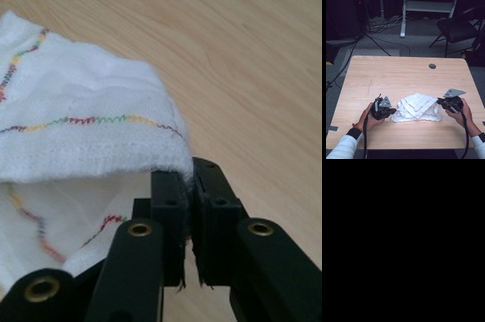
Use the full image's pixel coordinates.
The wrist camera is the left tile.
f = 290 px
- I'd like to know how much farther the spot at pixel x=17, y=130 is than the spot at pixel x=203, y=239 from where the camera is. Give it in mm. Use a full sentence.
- The distance from the camera to the spot at pixel x=17, y=130 exceeds that to the spot at pixel x=203, y=239 by 65 mm.
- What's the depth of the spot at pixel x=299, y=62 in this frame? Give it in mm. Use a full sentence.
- From the viewpoint of this photo, the spot at pixel x=299, y=62 is 265 mm away.
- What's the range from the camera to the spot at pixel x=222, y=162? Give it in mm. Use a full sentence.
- Looking through the camera, the spot at pixel x=222, y=162 is about 200 mm away.
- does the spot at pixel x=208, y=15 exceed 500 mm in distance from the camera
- No.
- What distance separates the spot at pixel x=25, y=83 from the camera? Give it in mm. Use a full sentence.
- The picture puts the spot at pixel x=25, y=83 at a depth of 171 mm.
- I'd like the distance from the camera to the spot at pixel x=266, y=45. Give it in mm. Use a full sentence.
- The spot at pixel x=266, y=45 appears at a camera distance of 272 mm.
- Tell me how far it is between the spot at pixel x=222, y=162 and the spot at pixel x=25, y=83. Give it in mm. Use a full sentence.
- The spot at pixel x=222, y=162 and the spot at pixel x=25, y=83 are 133 mm apart.
